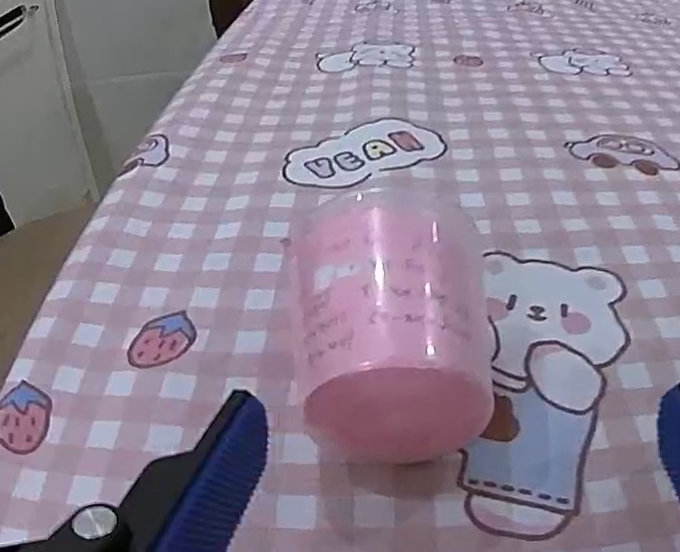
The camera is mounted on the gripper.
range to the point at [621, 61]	0.449 m
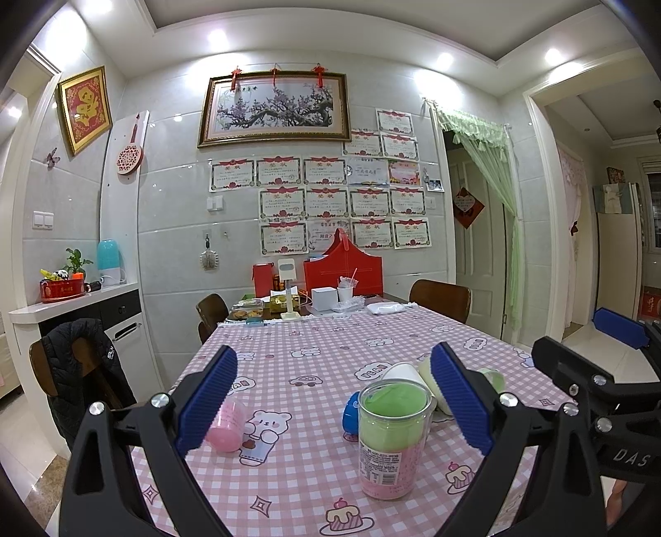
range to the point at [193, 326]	1.373 m
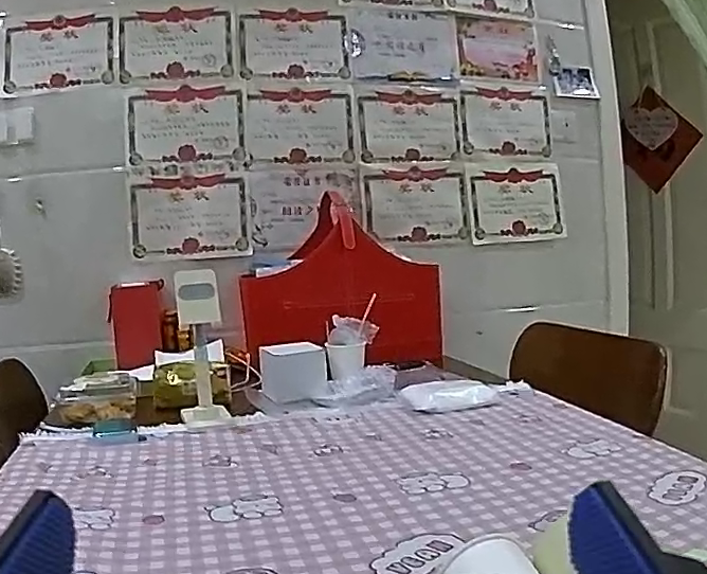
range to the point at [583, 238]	1.713 m
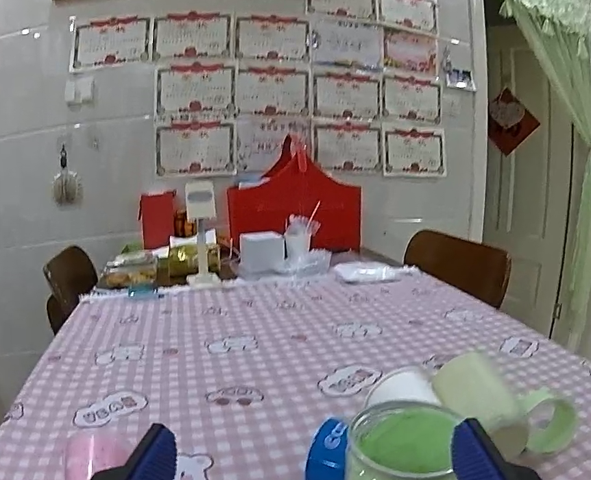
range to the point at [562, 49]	1.674 m
